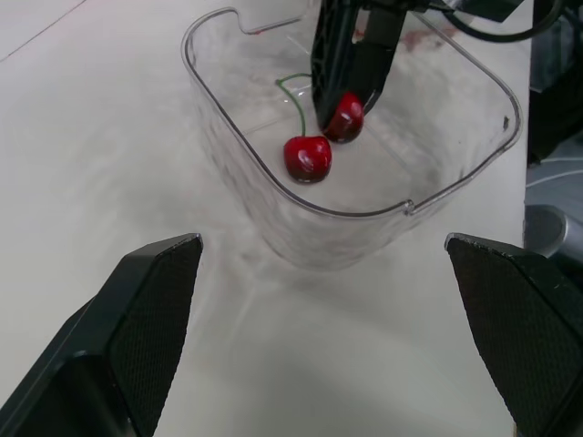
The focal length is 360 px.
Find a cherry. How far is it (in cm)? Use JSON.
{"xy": [306, 154], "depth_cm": 21.6}
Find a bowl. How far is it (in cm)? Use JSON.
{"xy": [444, 117], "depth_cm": 28.3}
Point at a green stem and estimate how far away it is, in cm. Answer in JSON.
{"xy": [298, 75], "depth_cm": 27.8}
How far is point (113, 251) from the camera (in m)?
0.192
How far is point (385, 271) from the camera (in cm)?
20.7
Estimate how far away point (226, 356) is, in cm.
17.2
